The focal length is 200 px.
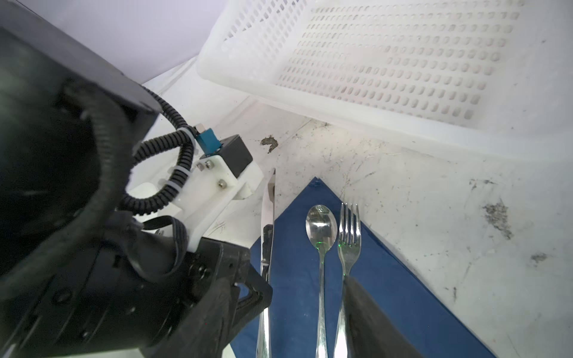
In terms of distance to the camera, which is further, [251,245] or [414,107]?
[251,245]

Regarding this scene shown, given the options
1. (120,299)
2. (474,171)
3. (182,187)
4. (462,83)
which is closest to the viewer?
(120,299)

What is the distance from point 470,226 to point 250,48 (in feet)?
1.087

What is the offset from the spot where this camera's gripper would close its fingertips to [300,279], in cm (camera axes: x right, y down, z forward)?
(2.0, 6.0, 12.8)

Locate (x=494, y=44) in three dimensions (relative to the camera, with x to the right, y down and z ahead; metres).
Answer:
(0.219, -0.125, 0.207)

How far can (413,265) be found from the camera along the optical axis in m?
0.184

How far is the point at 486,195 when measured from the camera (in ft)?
0.578

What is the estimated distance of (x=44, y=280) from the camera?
76 millimetres

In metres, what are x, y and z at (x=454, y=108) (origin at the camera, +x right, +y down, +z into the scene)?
(0.174, -0.061, 0.204)

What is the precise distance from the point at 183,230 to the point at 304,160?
0.178m

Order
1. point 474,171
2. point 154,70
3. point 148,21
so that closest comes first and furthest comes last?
1. point 474,171
2. point 148,21
3. point 154,70

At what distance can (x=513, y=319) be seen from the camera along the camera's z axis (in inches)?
5.82

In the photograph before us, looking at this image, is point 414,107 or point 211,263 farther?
point 414,107

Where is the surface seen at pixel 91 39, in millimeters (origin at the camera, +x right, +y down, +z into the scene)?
(-501, -327, 524)

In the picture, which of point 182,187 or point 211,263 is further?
point 182,187

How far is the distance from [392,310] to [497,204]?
0.124 metres

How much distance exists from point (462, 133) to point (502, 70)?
6.61 inches

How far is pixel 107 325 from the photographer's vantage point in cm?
9.0

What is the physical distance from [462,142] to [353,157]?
0.134 m

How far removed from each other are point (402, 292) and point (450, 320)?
0.035 meters

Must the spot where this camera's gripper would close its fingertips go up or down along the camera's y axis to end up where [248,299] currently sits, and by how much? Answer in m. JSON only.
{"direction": "down", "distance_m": 0.055}

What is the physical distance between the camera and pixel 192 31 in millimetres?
485

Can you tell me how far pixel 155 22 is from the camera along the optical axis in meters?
0.471

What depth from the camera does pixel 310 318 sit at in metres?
0.205

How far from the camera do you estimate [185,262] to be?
4.76 inches

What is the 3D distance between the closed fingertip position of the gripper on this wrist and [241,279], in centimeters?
3.9

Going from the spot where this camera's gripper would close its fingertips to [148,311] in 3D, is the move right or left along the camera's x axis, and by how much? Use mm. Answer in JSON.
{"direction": "left", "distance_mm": 67}
